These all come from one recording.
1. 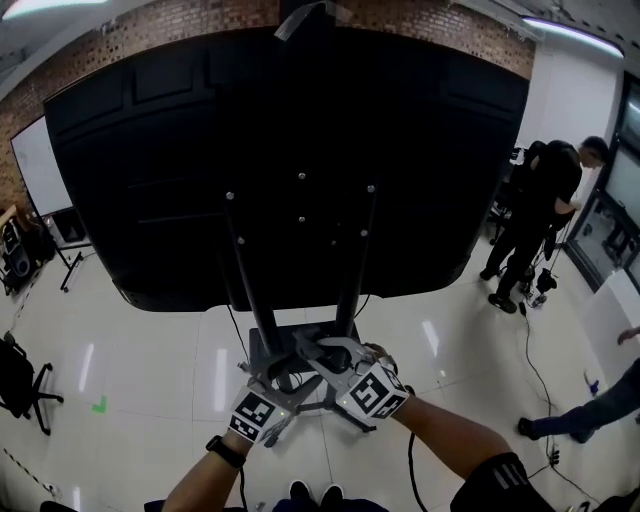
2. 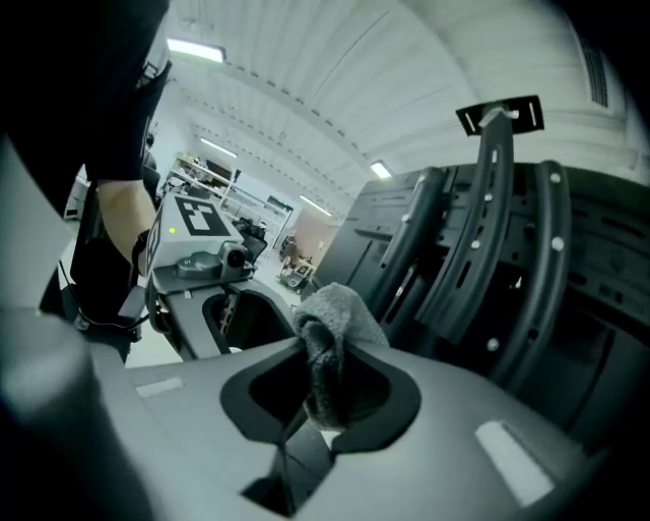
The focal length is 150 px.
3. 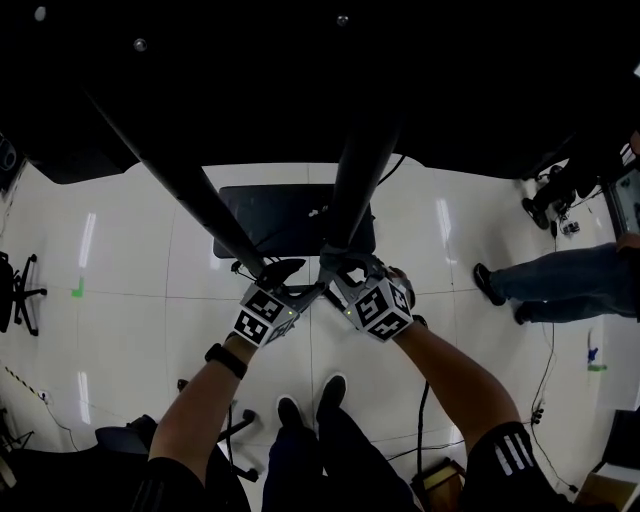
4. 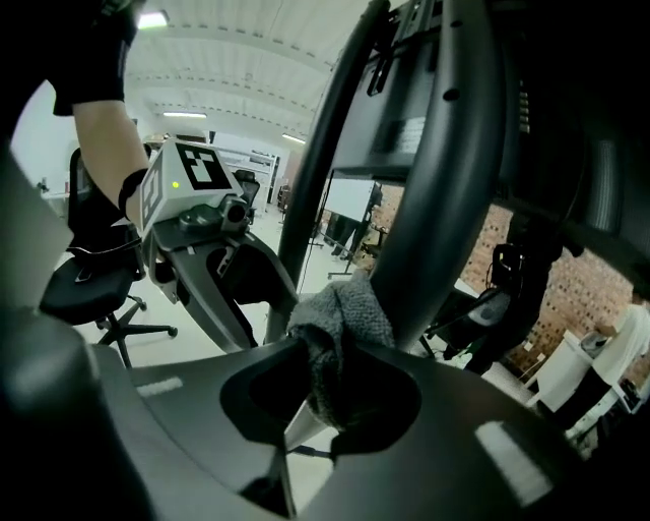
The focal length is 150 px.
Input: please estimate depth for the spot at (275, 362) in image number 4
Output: approx. 0.065 m
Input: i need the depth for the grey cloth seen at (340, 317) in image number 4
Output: approx. 0.098 m
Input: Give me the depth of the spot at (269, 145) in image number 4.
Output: approx. 4.081 m
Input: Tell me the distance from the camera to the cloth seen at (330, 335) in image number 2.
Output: approx. 0.097 m
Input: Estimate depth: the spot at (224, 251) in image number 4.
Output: approx. 0.139 m
